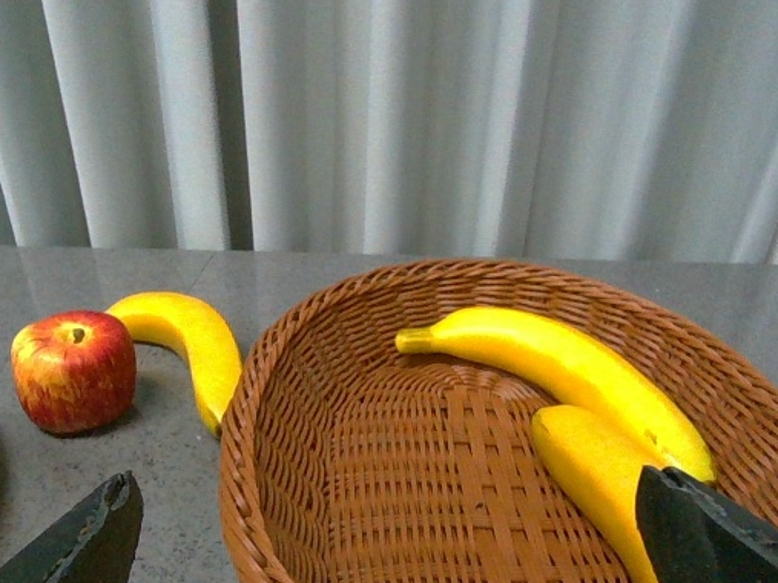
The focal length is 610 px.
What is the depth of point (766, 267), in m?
0.59
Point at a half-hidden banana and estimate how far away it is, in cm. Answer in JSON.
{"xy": [536, 347], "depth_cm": 36.9}
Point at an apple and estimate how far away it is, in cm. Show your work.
Position in the image: (71, 356)
Edges: (16, 383), (135, 359)
Size in pixels = sqrt((135 - 16)^2 + (383 - 359)^2) = 121 px
True size: about 6.7 cm
Depth = focal length * true size / size in pixels = 610 * 6.7 / 121 = 33.8 cm
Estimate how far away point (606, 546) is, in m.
0.28
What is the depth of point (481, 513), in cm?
29.6
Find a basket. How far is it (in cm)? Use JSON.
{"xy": [413, 556], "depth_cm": 27.3}
